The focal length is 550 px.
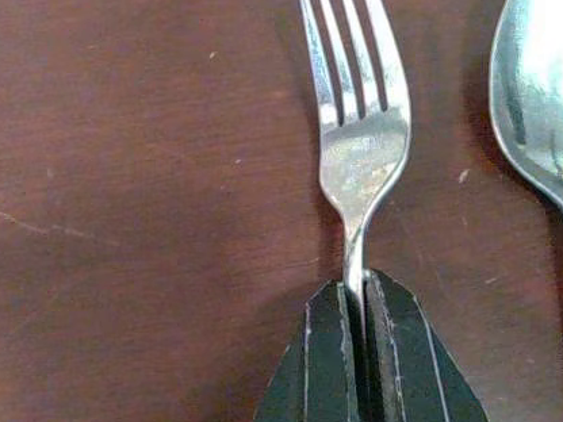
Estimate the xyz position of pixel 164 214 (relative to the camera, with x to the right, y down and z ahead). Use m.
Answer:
(-0.025, 0.001, 0.121)

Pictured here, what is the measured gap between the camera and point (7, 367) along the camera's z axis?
4.37 inches

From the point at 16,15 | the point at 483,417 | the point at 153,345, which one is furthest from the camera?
the point at 16,15

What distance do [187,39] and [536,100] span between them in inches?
3.28

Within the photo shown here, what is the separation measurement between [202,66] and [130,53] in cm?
1.9

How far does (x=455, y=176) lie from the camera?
0.395ft

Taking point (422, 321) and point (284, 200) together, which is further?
point (284, 200)

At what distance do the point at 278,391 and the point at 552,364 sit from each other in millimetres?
61

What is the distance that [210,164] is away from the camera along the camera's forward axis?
12.5cm

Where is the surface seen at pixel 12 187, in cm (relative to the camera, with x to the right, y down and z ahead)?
(-5.9, -0.5, 12.6)

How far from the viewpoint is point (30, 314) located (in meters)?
0.115

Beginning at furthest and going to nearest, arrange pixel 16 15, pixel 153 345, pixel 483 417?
pixel 16 15 > pixel 153 345 > pixel 483 417

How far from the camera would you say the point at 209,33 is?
13.9 cm

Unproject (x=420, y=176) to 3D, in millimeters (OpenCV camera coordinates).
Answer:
(31, -8, 121)

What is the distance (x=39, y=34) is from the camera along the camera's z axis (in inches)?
5.61

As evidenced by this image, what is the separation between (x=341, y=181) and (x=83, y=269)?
5.7cm

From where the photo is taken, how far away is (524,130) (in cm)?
11.6

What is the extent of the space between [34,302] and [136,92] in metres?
0.053

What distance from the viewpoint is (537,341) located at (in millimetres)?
106

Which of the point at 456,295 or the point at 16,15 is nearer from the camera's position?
the point at 456,295

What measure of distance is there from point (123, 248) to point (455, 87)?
0.273 feet

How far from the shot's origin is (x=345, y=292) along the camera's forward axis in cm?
9.6
